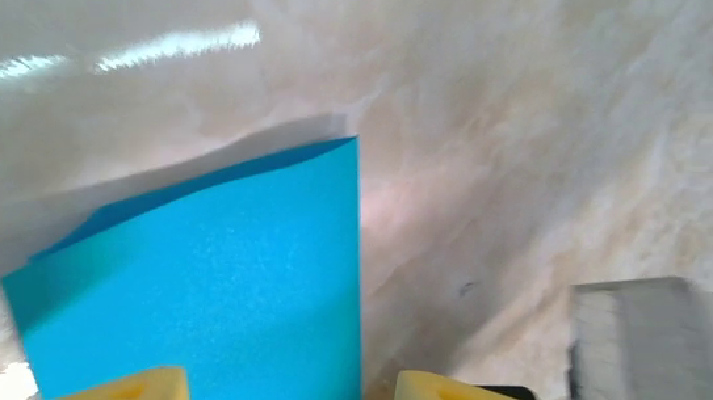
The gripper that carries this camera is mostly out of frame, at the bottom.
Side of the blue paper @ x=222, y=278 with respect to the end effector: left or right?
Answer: left
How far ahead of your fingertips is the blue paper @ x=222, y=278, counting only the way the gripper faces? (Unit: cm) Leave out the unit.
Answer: 4.2
